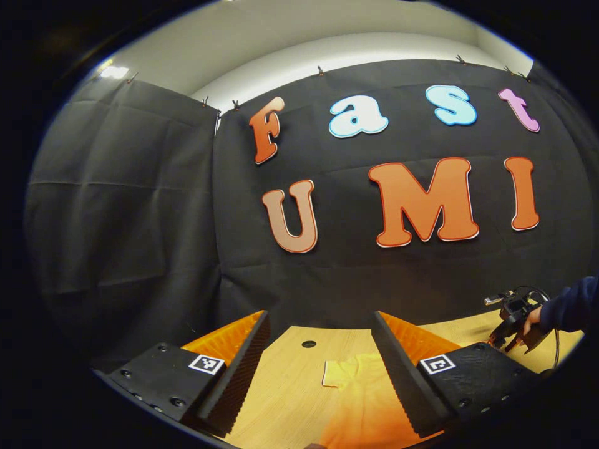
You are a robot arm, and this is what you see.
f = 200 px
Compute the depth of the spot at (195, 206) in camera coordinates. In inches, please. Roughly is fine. 35 inches.
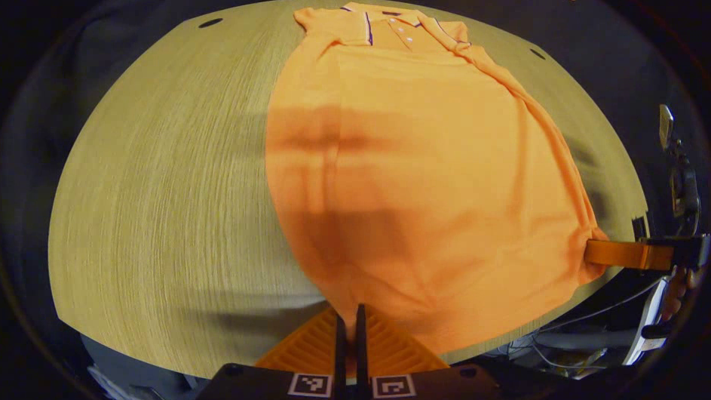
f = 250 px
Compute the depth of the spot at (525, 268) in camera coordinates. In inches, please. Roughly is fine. 7 inches.
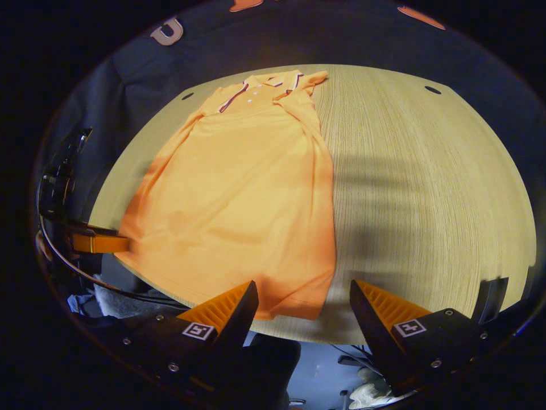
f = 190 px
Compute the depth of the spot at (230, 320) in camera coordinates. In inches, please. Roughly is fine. 3 inches.
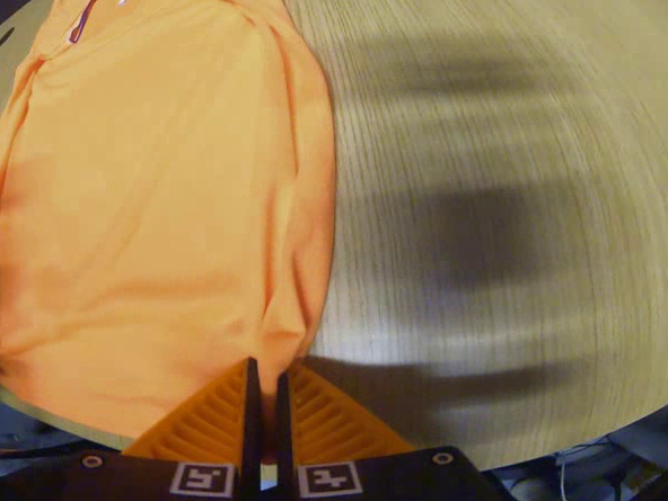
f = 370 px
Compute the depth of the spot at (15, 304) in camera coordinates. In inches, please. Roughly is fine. 7 inches.
